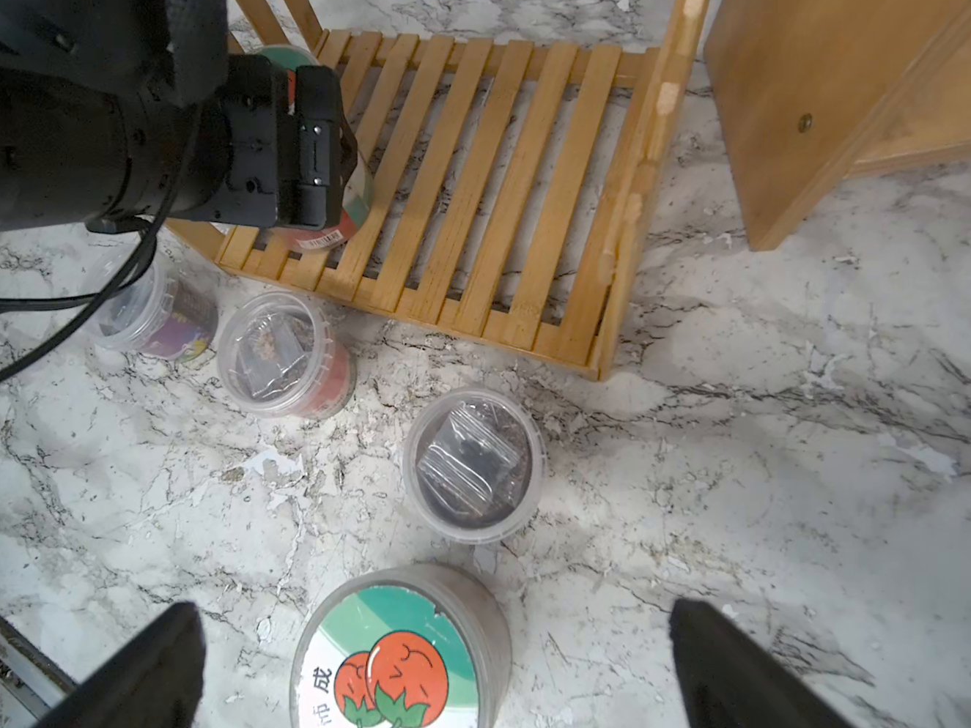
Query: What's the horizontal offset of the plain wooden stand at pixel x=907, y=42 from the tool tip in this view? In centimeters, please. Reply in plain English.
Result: The off-center distance of the plain wooden stand at pixel x=907, y=42 from the gripper centerline is 16.7 centimeters right.
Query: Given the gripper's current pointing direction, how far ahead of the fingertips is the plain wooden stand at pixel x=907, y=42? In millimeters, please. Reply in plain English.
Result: Depth-wise, along the approach, the plain wooden stand at pixel x=907, y=42 lies in front of the fingers by 138 millimeters.
